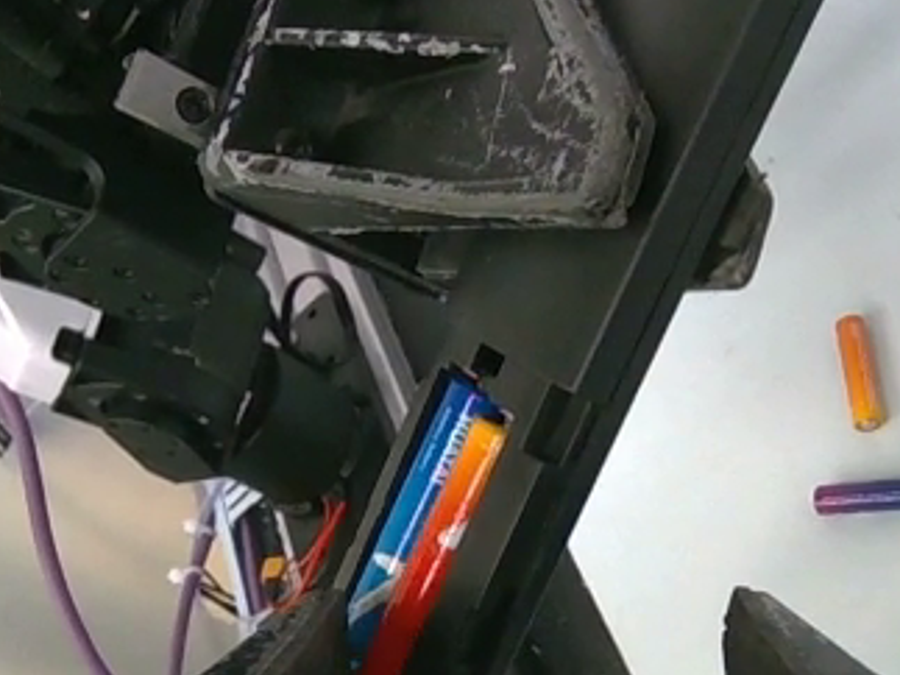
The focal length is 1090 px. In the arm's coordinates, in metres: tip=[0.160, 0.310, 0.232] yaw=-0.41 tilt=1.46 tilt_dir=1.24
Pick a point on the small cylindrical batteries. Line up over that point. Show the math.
Small cylindrical batteries: pixel (424, 531)
Where the gripper would land: (538, 610)
Gap right in the image ≈ -0.007 m
Gap up in the image ≈ 0.007 m
Image right, in the arm's axes = (cos(yaw), sin(yaw)) = (cos(-0.41), sin(-0.41)) = (0.917, -0.399)
Image up, in the arm's axes = (-sin(yaw), cos(yaw)) = (0.399, 0.917)
Move = gap right · image right + gap up · image up = -0.007 · (0.917, -0.399) + 0.007 · (0.399, 0.917) = (-0.004, 0.009) m
Goal = tip + move = (0.160, 0.310) + (-0.004, 0.009) = (0.156, 0.319) m
Length of the move = √((-0.004)² + 0.009²) = 0.010 m
Already lined up (within 0.02 m)? 0.010 < 0.02, so yes
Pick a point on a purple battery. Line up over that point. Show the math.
Purple battery: pixel (884, 495)
Where the gripper would land: (538, 610)
Gap right in the image ≈ -0.005 m, ignoring height (the point only appears right of the landing spot because of the viewpoint)
Gap up in the image ≈ 0.116 m
Image right, in the arm's axes = (cos(yaw), sin(yaw)) = (cos(-0.41), sin(-0.41)) = (0.917, -0.399)
Image up, in the arm's axes = (-sin(yaw), cos(yaw)) = (0.399, 0.917)
Move = gap right · image right + gap up · image up = -0.005 · (0.917, -0.399) + 0.116 · (0.399, 0.917) = (0.042, 0.108) m
Goal = tip + move = (0.160, 0.310) + (0.042, 0.108) = (0.202, 0.418) m
Length of the move = √(0.042² + 0.108²) = 0.116 m
Already lined up (within 0.02 m)? 0.116 ≥ 0.02, so no
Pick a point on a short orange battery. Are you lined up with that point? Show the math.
Short orange battery: pixel (859, 375)
Where the gripper would land: (538, 610)
Gap right in the image ≈ -0.006 m, ignoring height (the point only appears right of the landing spot because of the viewpoint)
Gap up in the image ≈ 0.163 m
Image right, in the arm's axes = (cos(yaw), sin(yaw)) = (cos(-0.41), sin(-0.41)) = (0.917, -0.399)
Image up, in the arm's axes = (-sin(yaw), cos(yaw)) = (0.399, 0.917)
Move = gap right · image right + gap up · image up = -0.006 · (0.917, -0.399) + 0.163 · (0.399, 0.917) = (0.060, 0.152) m
Goal = tip + move = (0.160, 0.310) + (0.060, 0.152) = (0.220, 0.462) m
Length of the move = √(0.060² + 0.152²) = 0.163 m
Lined up (within 0.02 m)? 0.163 ≥ 0.02, so no
